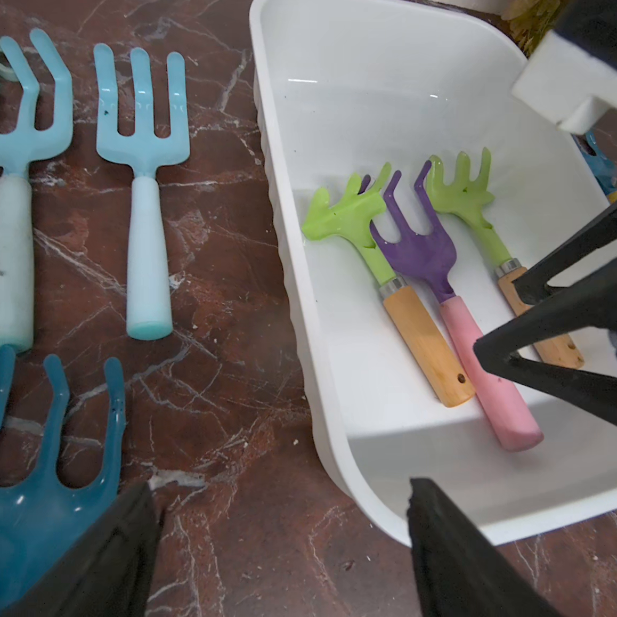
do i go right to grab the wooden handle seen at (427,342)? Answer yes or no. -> yes
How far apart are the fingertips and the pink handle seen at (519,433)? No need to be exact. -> 21 cm
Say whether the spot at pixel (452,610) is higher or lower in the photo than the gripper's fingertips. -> lower
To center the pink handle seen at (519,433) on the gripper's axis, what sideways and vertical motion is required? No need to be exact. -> 15 cm to the right, then 9 cm down
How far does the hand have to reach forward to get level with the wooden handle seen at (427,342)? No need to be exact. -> 14 cm
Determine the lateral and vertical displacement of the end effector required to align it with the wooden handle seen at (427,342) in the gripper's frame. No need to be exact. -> 10 cm to the right, then 5 cm down
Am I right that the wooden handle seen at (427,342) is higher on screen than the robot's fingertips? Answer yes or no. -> yes
